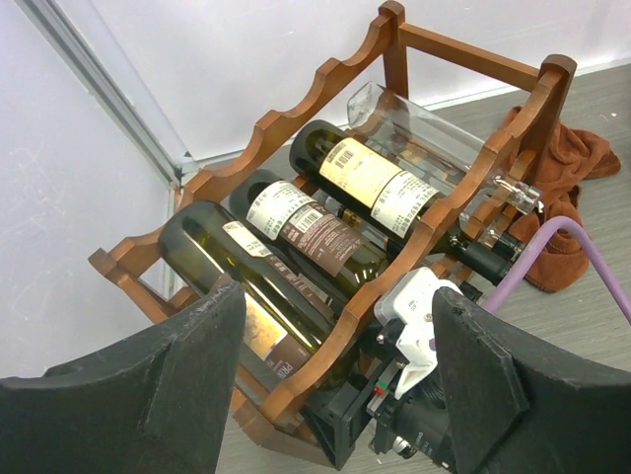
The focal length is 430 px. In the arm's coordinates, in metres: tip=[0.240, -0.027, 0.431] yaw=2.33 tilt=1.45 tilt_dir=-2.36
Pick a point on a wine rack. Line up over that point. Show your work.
Wine rack: at (252, 414)
Going straight down, the gripper lands at: (399, 446)
Gap right in the image ~ -0.085 m
Gap up in the image ~ -0.011 m, ignoring height (the point only appears above the landing spot because of the viewpoint)
Image right, in the arm's axes = (cos(yaw), sin(yaw)) = (cos(2.33), sin(2.33)) = (-0.688, 0.725)
Image up, in the arm's axes = (-sin(yaw), cos(yaw)) = (-0.725, -0.688)
Move = gap right * image right + gap up * image up = -0.085 * (-0.688, 0.725) + (-0.011) * (-0.725, -0.688) = (0.066, -0.054) m
Goal = tip + move = (0.240, -0.027) + (0.066, -0.054) = (0.306, -0.081) m
Distance to move = sqrt(0.066**2 + (-0.054)**2) = 0.085 m
Lined up before the move (within 0.02 m)? 0.085 >= 0.02, so no
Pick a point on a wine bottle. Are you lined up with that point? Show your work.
Wine bottle: at (212, 251)
Going straight down, the gripper lands at: (399, 446)
Gap right in the image ~ -0.135 m
Gap up in the image ~ 0.118 m
Image right, in the arm's axes = (cos(yaw), sin(yaw)) = (cos(2.33), sin(2.33)) = (-0.688, 0.725)
Image up, in the arm's axes = (-sin(yaw), cos(yaw)) = (-0.725, -0.688)
Move = gap right * image right + gap up * image up = -0.135 * (-0.688, 0.725) + 0.118 * (-0.725, -0.688) = (0.007, -0.179) m
Goal = tip + move = (0.240, -0.027) + (0.007, -0.179) = (0.247, -0.206) m
Distance to move = sqrt(0.007**2 + (-0.179)**2) = 0.179 m
Lined up (within 0.02 m)? 0.179 >= 0.02, so no
